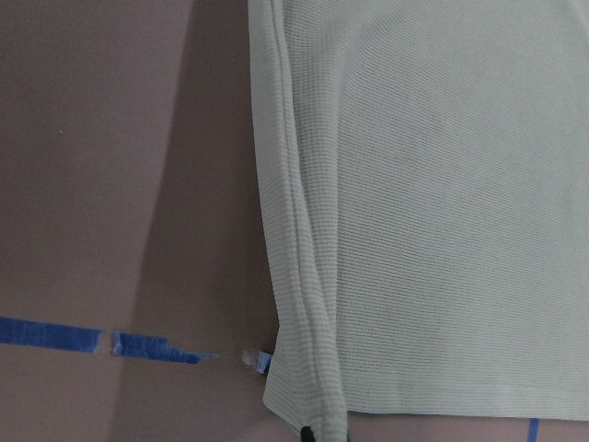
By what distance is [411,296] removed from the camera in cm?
25.9

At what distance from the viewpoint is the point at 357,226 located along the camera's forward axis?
242 mm

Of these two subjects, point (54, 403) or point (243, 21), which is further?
point (243, 21)

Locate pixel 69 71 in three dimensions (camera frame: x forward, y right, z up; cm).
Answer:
(18.4, -9.7, 6.6)

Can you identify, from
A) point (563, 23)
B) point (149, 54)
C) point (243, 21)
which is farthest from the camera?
point (563, 23)

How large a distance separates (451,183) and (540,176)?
9.5cm

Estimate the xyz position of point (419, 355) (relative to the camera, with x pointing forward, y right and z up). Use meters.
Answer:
(0.260, 0.075, -0.080)

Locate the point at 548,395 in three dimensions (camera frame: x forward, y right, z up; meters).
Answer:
(0.312, 0.185, -0.126)

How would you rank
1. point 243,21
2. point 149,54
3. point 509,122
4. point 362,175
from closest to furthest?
point 149,54
point 243,21
point 362,175
point 509,122

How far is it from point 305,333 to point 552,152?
27.6cm

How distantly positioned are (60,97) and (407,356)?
226 mm

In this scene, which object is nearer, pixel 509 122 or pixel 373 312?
pixel 373 312

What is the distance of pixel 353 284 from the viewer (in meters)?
0.240

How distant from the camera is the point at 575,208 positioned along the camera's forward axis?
0.340m

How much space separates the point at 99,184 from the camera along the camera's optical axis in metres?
0.188

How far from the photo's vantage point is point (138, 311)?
7.55 inches

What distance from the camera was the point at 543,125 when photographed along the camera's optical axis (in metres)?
0.324

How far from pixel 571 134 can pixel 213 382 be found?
12.92 inches

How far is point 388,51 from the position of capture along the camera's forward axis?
0.257m

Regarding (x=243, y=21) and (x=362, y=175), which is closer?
(x=243, y=21)

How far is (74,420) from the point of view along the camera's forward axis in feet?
0.583

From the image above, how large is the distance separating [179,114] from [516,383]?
28.2cm

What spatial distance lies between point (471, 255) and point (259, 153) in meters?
0.172
